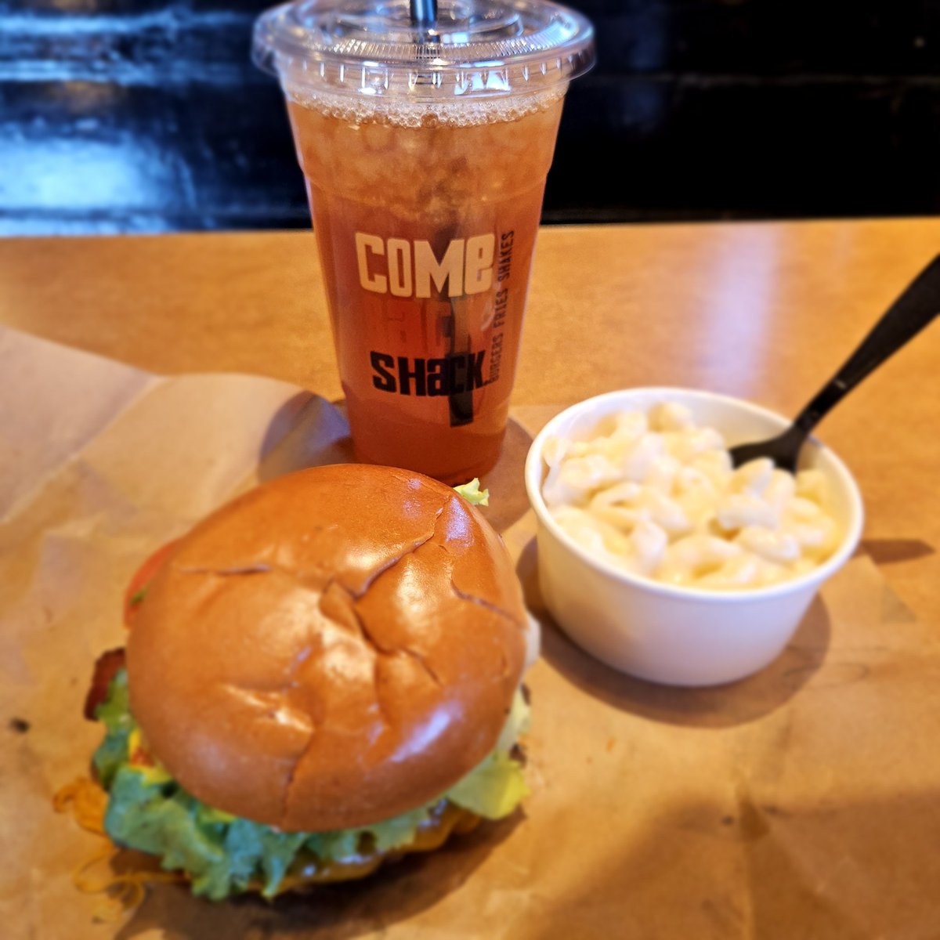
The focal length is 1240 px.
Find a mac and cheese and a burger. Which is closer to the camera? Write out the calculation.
Mac and cheese: at (686, 504), depth ≈ 36.9 cm
Burger: at (315, 682), depth ≈ 29.7 cm
Compare the depths: 29.7 < 36.9
Answer: burger
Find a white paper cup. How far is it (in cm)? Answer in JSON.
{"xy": [672, 611], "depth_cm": 39.0}
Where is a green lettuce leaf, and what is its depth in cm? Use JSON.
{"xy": [255, 843], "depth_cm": 35.8}
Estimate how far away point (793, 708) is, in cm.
42.8
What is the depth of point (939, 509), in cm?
48.9
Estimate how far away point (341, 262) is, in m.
0.262
